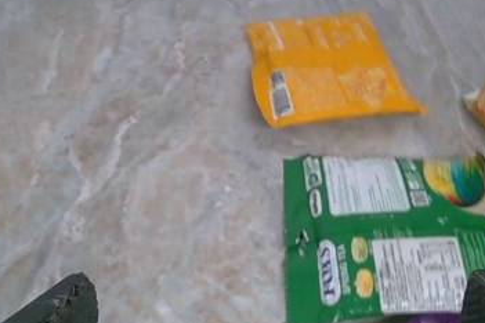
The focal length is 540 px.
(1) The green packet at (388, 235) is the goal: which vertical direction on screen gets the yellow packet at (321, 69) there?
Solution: down
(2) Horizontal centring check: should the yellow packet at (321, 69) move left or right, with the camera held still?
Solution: left
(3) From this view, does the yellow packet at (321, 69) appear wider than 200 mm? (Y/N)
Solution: N
